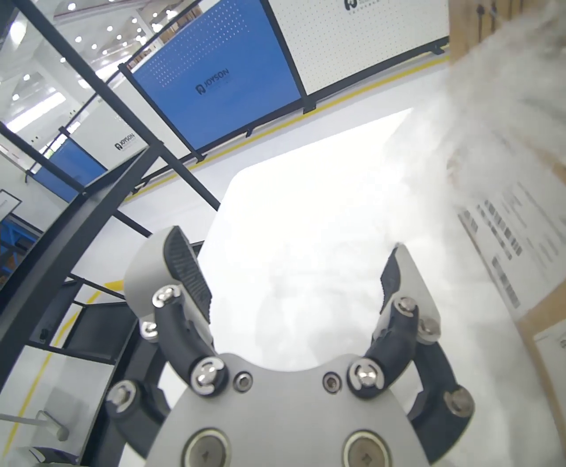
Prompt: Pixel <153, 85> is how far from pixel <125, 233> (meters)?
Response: 1.59 metres.

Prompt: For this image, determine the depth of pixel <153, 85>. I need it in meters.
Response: 2.07 metres.

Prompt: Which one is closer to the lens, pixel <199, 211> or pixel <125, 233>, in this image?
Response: Pixel <199, 211>.

